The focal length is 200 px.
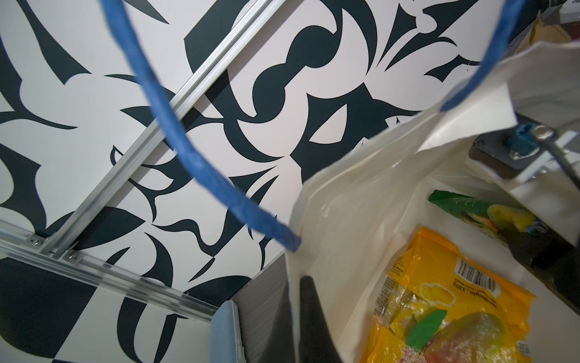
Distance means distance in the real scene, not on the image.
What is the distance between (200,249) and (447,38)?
73.7cm

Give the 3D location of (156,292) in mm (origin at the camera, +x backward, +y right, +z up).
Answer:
(-486, -335, -265)

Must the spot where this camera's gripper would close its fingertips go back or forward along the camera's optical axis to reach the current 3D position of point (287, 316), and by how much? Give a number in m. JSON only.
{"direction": "back", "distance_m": 0.025}

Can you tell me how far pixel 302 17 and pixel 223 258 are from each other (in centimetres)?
53.8

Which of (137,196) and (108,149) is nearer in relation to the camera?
(108,149)

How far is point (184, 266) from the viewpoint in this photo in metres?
0.50

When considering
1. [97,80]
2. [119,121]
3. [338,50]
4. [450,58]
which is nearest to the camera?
[97,80]

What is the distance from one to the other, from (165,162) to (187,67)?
0.572 feet

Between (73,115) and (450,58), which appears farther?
(450,58)

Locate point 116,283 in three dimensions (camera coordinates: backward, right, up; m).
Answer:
(-0.441, -0.392, -0.222)

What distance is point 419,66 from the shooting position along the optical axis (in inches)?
18.17

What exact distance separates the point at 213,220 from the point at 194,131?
20.1 centimetres

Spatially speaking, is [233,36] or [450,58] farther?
[450,58]

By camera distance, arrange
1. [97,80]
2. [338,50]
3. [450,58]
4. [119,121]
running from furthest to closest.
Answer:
[450,58] → [338,50] → [119,121] → [97,80]

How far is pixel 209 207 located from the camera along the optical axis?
46.4cm

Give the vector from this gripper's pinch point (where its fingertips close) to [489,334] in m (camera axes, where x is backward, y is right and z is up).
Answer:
(-0.095, 0.182, -0.090)

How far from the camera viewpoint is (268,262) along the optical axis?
0.58m

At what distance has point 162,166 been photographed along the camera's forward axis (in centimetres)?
39.9

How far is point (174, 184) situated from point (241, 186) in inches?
5.35

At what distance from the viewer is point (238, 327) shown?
479 mm

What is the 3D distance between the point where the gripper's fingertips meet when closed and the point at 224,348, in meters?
0.49

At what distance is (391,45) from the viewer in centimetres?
42.8

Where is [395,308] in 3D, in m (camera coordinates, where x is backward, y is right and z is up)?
(-0.221, 0.109, -0.136)

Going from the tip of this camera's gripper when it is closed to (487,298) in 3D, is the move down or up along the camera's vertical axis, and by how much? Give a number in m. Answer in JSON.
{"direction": "down", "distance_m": 0.068}

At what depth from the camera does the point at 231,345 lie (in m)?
0.44

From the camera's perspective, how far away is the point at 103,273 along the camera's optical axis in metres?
0.43

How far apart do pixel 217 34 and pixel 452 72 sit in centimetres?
53.1
